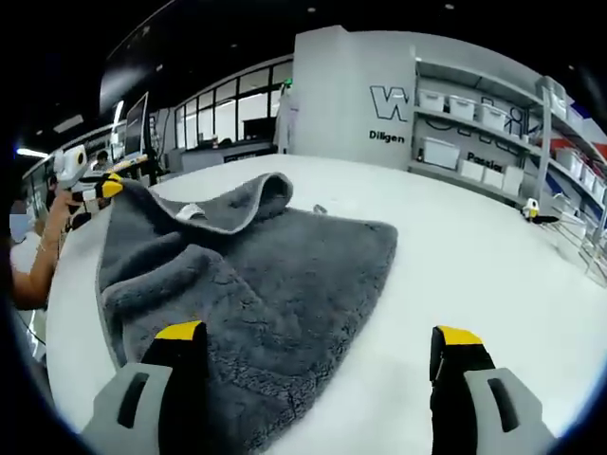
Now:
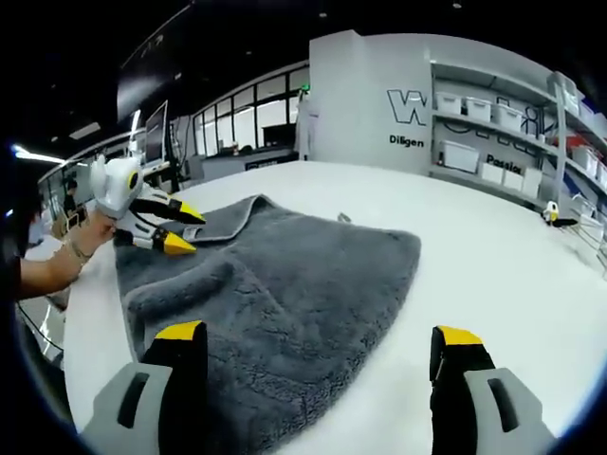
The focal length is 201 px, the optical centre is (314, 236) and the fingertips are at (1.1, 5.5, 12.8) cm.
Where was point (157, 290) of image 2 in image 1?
[133, 285]
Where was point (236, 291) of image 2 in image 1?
[213, 282]
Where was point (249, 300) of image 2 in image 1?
[227, 291]
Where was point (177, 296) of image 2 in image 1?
[153, 290]
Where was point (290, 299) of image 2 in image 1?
[268, 289]
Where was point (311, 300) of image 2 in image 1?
[289, 289]
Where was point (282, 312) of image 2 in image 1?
[260, 302]
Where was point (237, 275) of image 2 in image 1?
[213, 266]
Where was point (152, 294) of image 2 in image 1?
[128, 289]
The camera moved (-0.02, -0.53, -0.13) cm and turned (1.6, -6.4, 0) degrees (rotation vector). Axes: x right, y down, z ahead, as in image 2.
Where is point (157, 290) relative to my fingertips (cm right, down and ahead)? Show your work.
In image 1: (133, 285)
Lens distortion: too large to triangulate
Depth by eye ≈ 14.6 cm
Right of the camera ≈ -15.5 cm
Down from the camera ≈ 5.3 cm
Offset = (right, down, depth) - fingertips = (-15.5, 5.3, 14.6) - (1.1, 5.5, 12.8) = (-16.6, -0.2, 1.8) cm
Between the fingers? no
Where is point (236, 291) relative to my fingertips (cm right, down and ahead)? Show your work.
In image 1: (213, 282)
Lens distortion: too large to triangulate
Depth by eye ≈ 17.7 cm
Right of the camera ≈ -7.5 cm
Down from the camera ≈ 5.3 cm
Offset = (right, down, depth) - fingertips = (-7.5, 5.3, 17.7) - (1.1, 5.5, 12.8) = (-8.6, -0.2, 4.9) cm
Between the fingers? no
